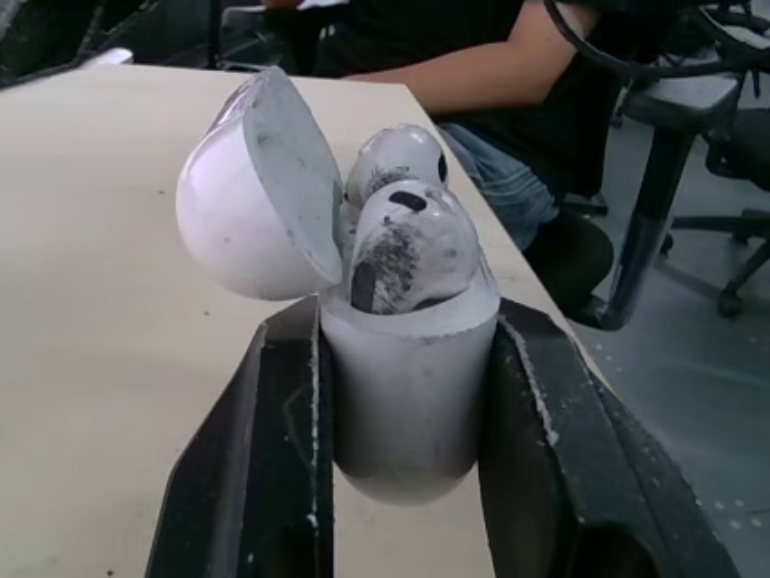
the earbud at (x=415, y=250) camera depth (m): 0.073
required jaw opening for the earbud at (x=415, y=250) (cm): 1.4
